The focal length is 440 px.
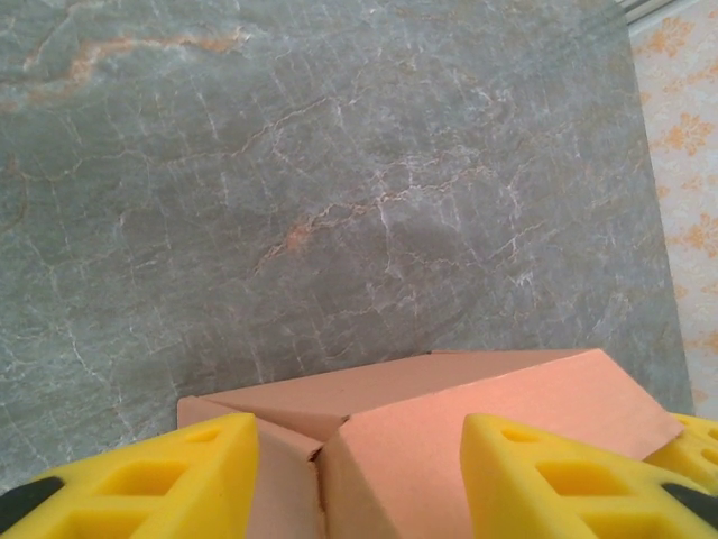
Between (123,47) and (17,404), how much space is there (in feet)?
0.475

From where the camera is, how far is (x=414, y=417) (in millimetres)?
119

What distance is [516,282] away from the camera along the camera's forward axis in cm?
34.1

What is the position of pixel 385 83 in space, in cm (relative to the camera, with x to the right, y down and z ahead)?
(2.0, -12.0, 28.2)

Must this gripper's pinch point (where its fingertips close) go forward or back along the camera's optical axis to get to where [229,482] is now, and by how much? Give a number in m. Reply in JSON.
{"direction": "back", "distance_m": 0.018}

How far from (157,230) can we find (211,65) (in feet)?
0.282

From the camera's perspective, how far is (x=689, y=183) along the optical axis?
0.596 m

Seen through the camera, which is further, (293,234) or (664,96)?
(664,96)

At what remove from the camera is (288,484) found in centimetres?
11.0

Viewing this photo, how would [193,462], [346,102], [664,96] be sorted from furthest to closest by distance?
[664,96] > [346,102] > [193,462]

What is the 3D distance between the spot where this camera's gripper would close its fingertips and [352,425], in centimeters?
1.4

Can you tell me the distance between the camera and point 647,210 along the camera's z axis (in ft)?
1.802

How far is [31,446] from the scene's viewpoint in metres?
0.147

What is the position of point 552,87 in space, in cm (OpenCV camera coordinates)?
(19.6, -18.0, 43.1)

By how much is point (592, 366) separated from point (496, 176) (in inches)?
8.02

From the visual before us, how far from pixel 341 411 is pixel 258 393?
65mm

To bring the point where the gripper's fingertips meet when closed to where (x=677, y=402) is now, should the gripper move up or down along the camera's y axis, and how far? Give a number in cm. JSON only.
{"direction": "down", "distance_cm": 12.1}

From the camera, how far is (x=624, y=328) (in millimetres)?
452

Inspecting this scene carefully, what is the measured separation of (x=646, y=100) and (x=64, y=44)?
0.730 m

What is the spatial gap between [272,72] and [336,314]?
13.1cm

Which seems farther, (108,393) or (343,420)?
(108,393)

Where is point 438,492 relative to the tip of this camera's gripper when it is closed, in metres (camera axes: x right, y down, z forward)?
(0.019, 0.017, 0.009)

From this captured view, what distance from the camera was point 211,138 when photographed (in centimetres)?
20.3

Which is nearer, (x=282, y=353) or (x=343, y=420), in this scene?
(x=343, y=420)

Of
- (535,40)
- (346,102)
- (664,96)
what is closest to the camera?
(346,102)

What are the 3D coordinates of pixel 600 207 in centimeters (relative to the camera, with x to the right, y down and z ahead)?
(26.0, -6.6, 46.0)

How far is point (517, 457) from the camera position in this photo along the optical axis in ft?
0.230
